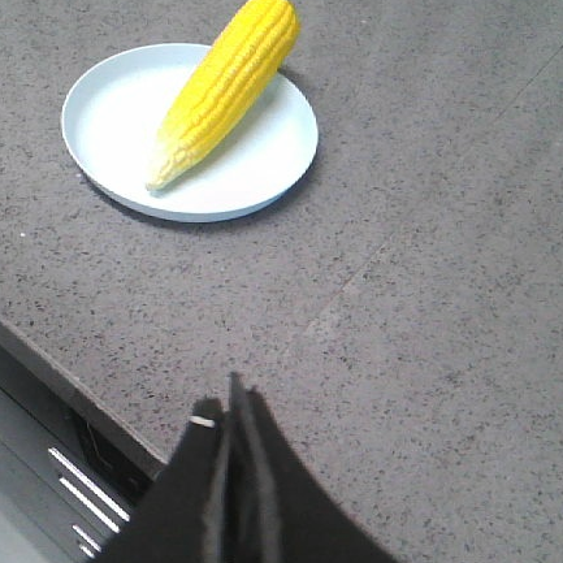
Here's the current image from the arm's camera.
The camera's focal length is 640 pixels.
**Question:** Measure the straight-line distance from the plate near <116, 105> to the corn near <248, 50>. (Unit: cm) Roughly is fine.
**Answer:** 11 centimetres

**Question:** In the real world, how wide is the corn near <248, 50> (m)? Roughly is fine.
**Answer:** 0.05 metres

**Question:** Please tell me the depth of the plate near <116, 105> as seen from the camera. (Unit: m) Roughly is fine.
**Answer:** 0.49 metres

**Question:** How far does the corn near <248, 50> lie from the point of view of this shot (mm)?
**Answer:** 456 millimetres

